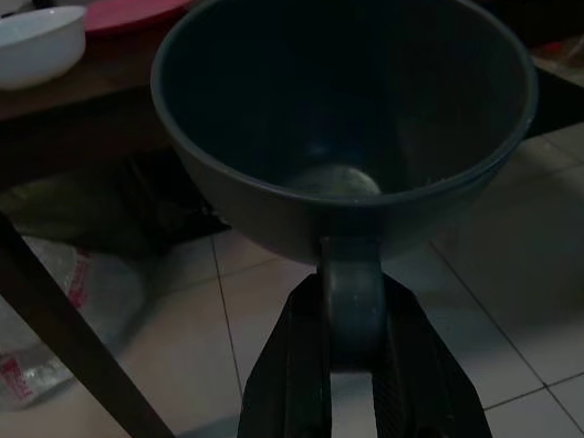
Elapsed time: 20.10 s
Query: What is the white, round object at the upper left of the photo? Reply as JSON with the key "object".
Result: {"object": "bowl"}
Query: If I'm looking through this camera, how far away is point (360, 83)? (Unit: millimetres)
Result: 156 mm.
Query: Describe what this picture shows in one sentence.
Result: In a dimly lit room, a gripper holds a dark, empty cup-shaped container by its handle above a light tiled floor, with a white bowl and a red item on a surface at the upper left.
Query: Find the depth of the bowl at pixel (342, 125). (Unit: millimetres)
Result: 166 mm.
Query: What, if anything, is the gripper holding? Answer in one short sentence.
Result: The gripper is holding a dark grey, cup-shaped container by its handle.
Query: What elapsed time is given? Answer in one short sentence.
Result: The elapsed time is 20.10 s.
